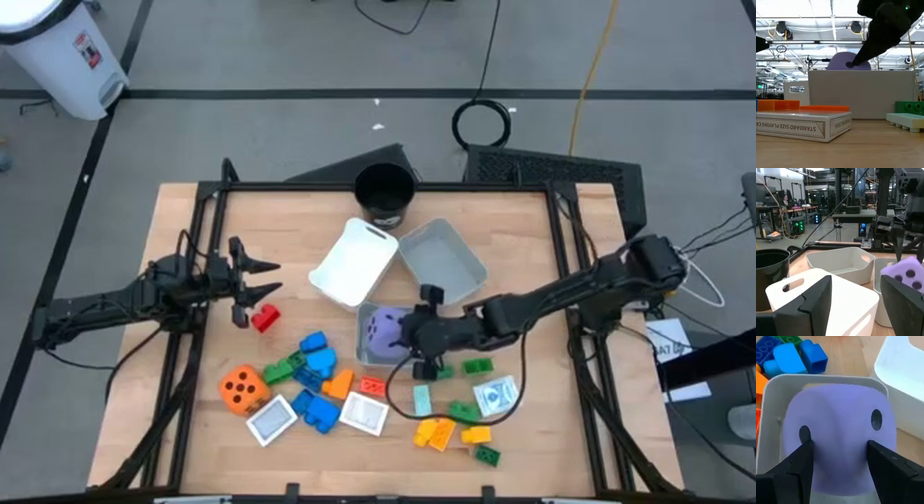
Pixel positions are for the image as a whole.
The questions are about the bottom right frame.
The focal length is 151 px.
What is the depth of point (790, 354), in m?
0.222
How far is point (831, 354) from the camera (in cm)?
28.6
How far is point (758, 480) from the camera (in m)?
0.035
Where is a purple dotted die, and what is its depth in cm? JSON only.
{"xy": [838, 438], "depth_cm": 9.4}
